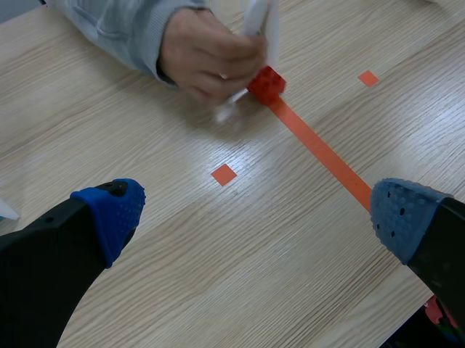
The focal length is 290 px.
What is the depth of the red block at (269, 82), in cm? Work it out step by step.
Actual size ≈ 3.5 cm
Edge pixels: (256, 98), (278, 74)
Apparent size = √((278 - 256)² + (98 - 74)²) = 33 px
Distance = focal length × actual size / apparent size = 290 × 3.5 / 33 = 30.8 cm
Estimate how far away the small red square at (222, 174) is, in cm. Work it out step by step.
Actual size ≈ 1.9 cm
Edge pixels: (217, 180), (230, 168)
Apparent size = √((230 - 217)² + (180 - 168)²) = 18 px
Distance = focal length × actual size / apparent size = 290 × 1.9 / 18 = 30.6 cm
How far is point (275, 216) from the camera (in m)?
0.286
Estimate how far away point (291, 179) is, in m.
0.300
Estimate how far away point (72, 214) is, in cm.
7.8
